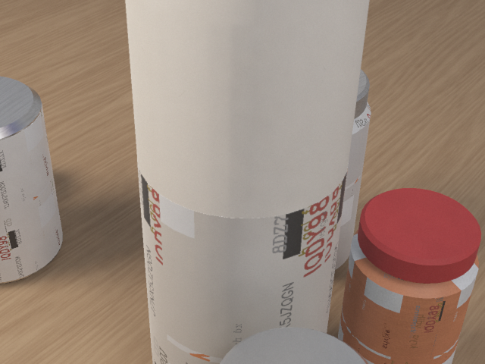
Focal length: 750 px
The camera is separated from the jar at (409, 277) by 13.4 inches.
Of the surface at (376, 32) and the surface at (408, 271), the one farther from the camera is the surface at (376, 32).
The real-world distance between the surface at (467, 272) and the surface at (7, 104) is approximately 10.4 inches.
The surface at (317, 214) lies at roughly 11.5 inches from the camera.
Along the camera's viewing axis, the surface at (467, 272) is 13.9 inches out.
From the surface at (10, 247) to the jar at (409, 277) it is 9.4 inches.
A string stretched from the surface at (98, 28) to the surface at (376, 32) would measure 11.1 inches.
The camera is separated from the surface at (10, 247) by 17.6 inches.
